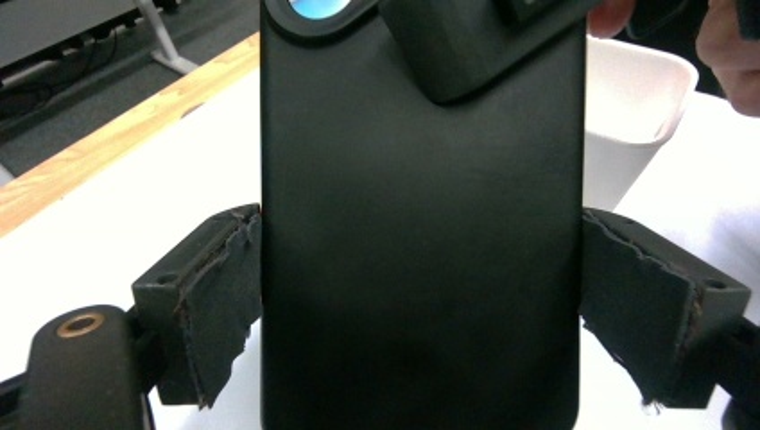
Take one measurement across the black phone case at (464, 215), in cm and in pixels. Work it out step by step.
True span ≈ 6.7 cm
Endpoints: (264, 215), (579, 215)
Span in the image = 579 − 264 = 315 px
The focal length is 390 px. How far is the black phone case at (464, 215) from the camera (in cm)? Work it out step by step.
Depth = focal length × true span ÷ span in the image = 390 × 6.7 ÷ 315 = 8.3 cm
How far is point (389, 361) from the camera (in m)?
0.079
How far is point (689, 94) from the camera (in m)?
0.214
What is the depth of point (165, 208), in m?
0.310
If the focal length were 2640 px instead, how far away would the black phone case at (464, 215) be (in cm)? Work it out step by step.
Depth = focal length × true span ÷ span in the image = 2640 × 6.7 ÷ 315 = 56.2 cm
